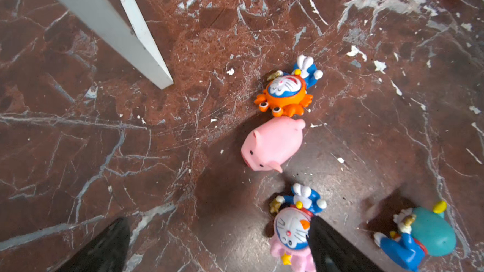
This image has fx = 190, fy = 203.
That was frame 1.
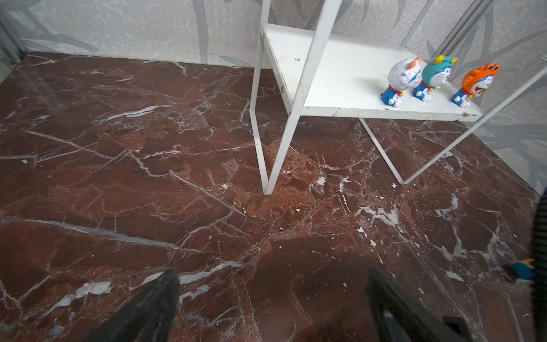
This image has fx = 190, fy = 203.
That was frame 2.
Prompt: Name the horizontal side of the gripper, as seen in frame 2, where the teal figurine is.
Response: right

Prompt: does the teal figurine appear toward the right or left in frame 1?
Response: right

